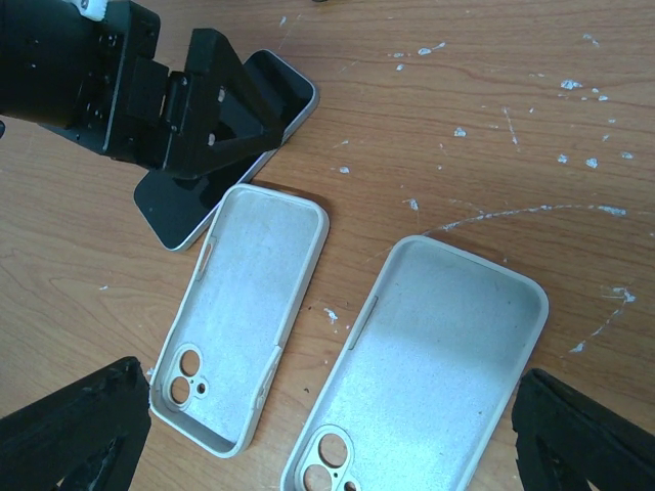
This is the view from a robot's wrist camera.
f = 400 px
Which way should the phone @ (178, 207) be pushed to move it toward the nearest side edge of the photo, left or right?
A) right
B) left
B

Which of the gripper's sides, left or right, faces the phone @ (178, 207) from the wrist camera's view?
A) left
B) right
A

